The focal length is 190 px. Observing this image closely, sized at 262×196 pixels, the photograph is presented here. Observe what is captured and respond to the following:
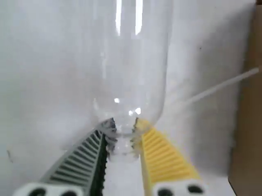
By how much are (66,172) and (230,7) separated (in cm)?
12.5

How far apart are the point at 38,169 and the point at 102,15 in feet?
0.472

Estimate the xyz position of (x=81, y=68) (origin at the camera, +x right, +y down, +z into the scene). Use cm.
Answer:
(-3.1, -1.8, 12.3)

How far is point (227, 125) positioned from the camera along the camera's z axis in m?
0.148

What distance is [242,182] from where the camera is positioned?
0.485 ft

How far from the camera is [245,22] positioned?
112 mm

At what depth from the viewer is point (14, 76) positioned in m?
0.126

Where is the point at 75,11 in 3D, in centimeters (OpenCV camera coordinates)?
(-3.0, -4.8, 10.7)

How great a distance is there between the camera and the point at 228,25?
0.113 metres

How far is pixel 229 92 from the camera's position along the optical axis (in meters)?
0.134

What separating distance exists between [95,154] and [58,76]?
60mm

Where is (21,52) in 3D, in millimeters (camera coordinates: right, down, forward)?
(-67, -27, 118)

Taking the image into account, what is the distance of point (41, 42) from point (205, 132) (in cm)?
13.7

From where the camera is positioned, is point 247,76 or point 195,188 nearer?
point 195,188

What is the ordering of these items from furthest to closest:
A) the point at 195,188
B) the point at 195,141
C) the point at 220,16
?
the point at 195,141 > the point at 220,16 > the point at 195,188

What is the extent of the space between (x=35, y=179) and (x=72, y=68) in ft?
0.398

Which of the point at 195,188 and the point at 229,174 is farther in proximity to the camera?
the point at 229,174

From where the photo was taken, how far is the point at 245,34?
115 millimetres

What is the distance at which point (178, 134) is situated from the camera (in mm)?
152

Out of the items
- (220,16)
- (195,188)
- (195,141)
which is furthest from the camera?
(195,141)

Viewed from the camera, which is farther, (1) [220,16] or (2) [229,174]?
(2) [229,174]

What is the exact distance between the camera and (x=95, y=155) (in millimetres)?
96

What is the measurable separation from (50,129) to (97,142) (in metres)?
0.057
